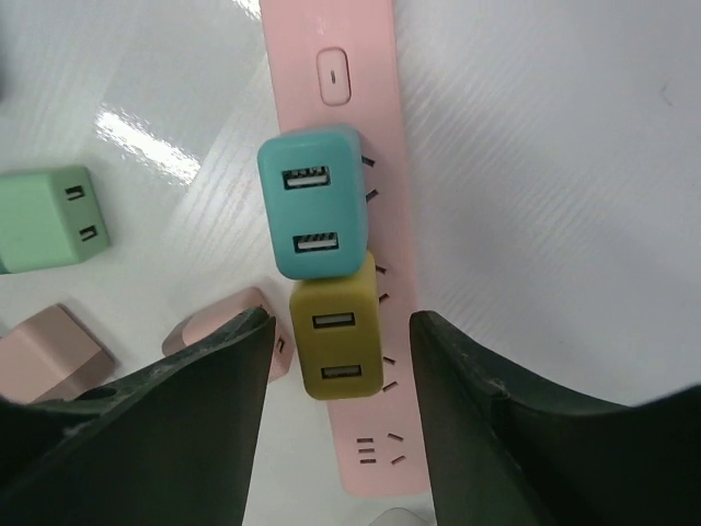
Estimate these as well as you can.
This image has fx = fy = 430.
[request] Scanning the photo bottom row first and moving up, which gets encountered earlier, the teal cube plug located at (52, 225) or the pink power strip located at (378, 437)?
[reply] the pink power strip
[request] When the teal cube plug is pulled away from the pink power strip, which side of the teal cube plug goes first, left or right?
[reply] left
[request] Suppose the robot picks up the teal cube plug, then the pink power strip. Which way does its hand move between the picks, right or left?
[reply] right
